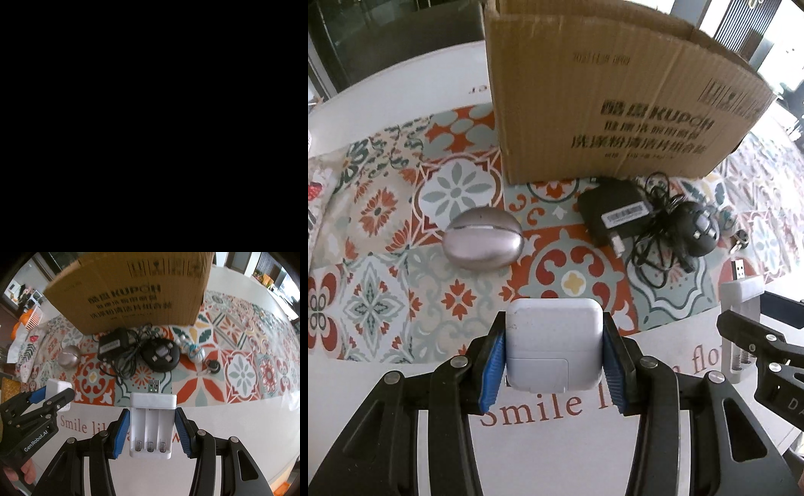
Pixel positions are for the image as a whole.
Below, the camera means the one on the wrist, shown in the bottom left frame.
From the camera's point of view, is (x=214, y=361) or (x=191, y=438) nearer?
(x=191, y=438)

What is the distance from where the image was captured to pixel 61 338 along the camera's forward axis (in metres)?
0.23

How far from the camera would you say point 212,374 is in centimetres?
17.0

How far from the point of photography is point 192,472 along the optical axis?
0.14 meters

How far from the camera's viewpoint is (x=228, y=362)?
0.559 ft

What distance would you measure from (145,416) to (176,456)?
103 mm

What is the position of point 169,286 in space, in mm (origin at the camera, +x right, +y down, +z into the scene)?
(22, -117, 106)

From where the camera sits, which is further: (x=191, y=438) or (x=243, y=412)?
(x=243, y=412)

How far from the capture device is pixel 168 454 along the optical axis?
10.2cm

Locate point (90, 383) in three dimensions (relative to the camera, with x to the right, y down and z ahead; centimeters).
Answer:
(-11.2, 0.5, 19.0)

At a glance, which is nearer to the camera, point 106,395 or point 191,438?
point 191,438

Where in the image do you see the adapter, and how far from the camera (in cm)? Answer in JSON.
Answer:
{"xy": [58, 386], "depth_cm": 11.4}

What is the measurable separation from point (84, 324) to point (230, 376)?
0.28 metres

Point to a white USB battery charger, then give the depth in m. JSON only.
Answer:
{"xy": [153, 421], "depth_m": 0.110}

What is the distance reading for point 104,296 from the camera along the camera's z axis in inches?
4.57

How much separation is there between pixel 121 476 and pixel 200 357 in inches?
9.49

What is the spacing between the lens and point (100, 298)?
0.12m

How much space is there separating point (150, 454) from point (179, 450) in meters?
0.07

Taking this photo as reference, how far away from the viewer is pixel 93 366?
196 mm
